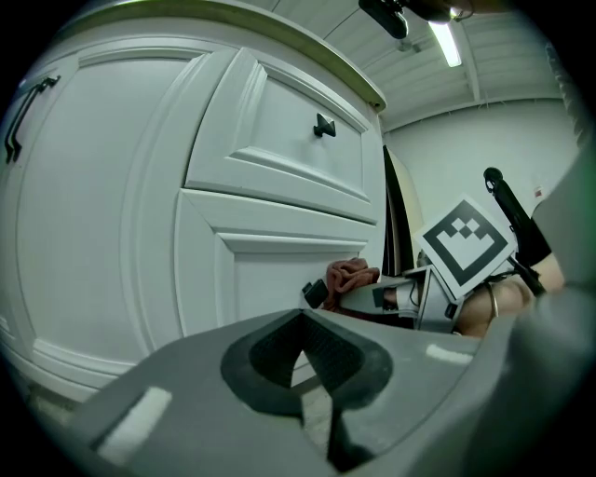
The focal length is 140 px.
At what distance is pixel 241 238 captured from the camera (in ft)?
0.390

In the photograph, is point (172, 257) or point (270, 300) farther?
point (270, 300)

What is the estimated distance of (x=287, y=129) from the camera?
145 mm

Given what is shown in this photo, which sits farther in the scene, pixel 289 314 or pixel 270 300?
pixel 270 300

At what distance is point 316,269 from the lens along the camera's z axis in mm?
177

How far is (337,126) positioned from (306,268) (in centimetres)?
23.2

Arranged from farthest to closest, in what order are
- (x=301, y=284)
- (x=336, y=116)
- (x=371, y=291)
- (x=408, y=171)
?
1. (x=408, y=171)
2. (x=336, y=116)
3. (x=301, y=284)
4. (x=371, y=291)

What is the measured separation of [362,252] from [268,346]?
0.210 metres

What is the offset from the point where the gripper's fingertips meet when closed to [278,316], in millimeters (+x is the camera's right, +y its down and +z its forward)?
(-22, 3, -16)

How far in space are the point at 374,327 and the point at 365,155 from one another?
0.279m

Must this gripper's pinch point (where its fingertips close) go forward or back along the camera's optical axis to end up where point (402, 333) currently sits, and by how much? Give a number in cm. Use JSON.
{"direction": "back", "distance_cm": 5.0}

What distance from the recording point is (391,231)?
1.533m

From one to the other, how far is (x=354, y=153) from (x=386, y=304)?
9.29 inches

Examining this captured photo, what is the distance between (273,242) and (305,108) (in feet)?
0.637

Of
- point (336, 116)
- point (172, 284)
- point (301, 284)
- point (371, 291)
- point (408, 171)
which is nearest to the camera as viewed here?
point (172, 284)

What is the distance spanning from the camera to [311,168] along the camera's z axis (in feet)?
0.544

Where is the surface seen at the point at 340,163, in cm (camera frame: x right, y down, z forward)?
(6.4, -11.6, 19.6)

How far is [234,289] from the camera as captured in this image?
0.396 ft

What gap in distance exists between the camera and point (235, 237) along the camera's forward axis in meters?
0.116

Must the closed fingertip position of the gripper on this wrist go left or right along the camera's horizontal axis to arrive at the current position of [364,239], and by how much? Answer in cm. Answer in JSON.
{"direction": "right", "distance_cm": 10.6}

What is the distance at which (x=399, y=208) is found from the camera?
4.806 ft

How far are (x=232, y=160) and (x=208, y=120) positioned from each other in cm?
5.0

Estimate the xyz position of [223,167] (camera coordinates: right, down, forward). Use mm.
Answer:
(-67, -63, 107)

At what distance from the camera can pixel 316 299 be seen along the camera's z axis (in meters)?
0.158

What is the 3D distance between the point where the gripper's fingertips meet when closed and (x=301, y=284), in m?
0.056

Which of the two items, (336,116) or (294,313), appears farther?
(336,116)

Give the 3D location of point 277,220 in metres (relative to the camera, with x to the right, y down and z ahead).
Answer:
(-0.021, -0.018, 0.138)
